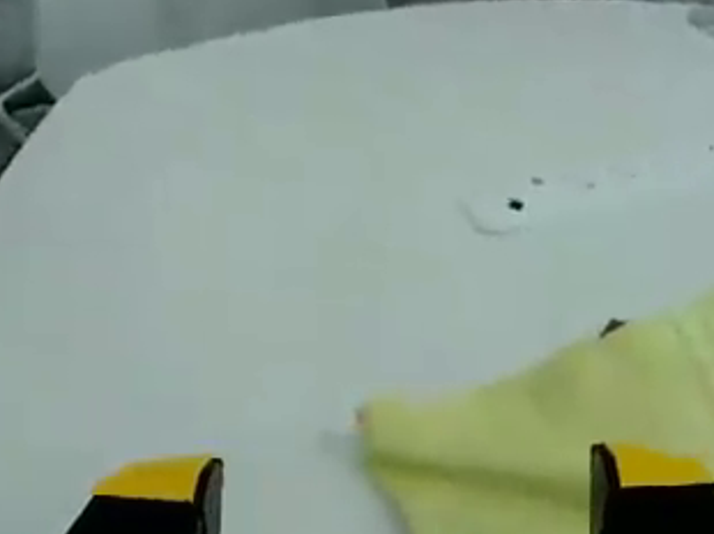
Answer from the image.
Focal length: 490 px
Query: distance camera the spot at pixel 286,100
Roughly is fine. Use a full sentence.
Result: The depth at the spot at pixel 286,100 is 49 cm.
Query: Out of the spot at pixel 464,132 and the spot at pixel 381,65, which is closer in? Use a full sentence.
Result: Checking the spot at pixel 464,132 against the spot at pixel 381,65, the one with less depth is the spot at pixel 464,132.
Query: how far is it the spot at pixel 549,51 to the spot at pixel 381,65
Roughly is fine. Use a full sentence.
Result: The vector from the spot at pixel 549,51 to the spot at pixel 381,65 has a length of 22 cm.
